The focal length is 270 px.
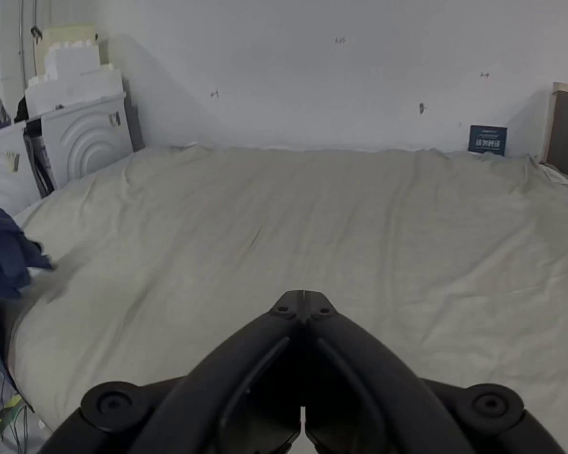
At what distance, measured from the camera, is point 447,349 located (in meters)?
0.307

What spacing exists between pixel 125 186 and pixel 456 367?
104.7 centimetres

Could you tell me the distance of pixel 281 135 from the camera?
47.50 inches

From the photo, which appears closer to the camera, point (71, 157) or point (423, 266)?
point (423, 266)

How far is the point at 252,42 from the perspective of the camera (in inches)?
40.08

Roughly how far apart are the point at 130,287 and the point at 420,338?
0.495m

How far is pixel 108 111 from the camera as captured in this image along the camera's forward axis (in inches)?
48.05

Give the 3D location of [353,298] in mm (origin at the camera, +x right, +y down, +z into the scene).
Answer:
(107, 115, 415)

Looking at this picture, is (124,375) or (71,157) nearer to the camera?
(124,375)

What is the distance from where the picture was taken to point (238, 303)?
1.415ft

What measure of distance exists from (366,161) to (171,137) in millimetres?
1126

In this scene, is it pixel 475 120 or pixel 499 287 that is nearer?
pixel 499 287

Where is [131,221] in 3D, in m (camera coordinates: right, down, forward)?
(-0.413, 0.000, 0.674)

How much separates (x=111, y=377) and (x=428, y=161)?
1.029m

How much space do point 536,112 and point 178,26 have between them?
5.833ft

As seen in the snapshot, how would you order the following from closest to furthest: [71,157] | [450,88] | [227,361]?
[227,361] < [450,88] < [71,157]

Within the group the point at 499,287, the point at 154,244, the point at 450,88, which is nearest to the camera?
the point at 499,287

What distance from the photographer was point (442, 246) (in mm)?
475

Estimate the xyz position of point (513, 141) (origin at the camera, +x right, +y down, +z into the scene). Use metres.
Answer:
(0.979, -0.319, 0.846)

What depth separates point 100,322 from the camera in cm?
39.6

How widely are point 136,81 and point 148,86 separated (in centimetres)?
11.9

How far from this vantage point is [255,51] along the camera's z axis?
3.403ft

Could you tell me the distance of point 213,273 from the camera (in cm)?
49.5
